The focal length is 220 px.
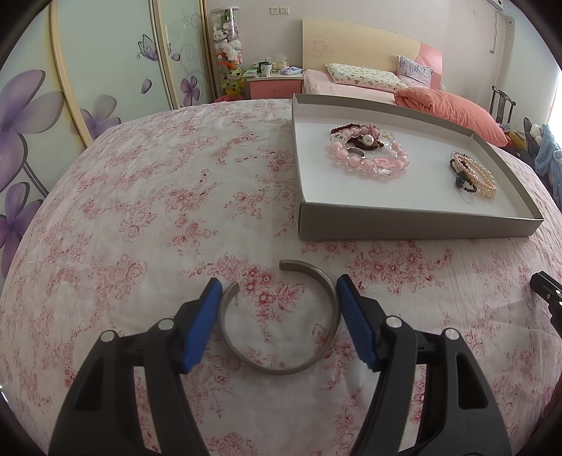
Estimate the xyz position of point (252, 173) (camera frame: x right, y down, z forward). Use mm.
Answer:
(-25, -51, 191)

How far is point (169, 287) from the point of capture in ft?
0.41

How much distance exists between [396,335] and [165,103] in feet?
5.06

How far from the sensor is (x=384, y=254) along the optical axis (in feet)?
0.45

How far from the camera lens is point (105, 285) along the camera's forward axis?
12.1 centimetres

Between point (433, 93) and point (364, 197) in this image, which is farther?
point (433, 93)

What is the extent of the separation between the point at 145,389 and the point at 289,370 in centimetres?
8.8

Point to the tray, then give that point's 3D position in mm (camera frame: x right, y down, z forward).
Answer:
[404, 221], at (79, -5, 121)

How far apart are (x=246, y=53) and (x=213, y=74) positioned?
1.313 feet

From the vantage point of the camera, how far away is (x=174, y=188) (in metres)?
0.18

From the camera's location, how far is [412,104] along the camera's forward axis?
38.63 inches

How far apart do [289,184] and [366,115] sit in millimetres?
179

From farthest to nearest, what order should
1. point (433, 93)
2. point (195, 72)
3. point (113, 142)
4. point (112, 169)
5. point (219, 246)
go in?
1. point (195, 72)
2. point (433, 93)
3. point (113, 142)
4. point (112, 169)
5. point (219, 246)

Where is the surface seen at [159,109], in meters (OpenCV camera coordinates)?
(-0.752, -0.744, 1.035)

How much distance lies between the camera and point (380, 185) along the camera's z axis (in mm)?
177

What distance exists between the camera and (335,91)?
1219 millimetres

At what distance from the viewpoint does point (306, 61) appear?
1538 mm

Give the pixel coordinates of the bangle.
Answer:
(281,323)

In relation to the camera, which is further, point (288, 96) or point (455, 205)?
point (288, 96)
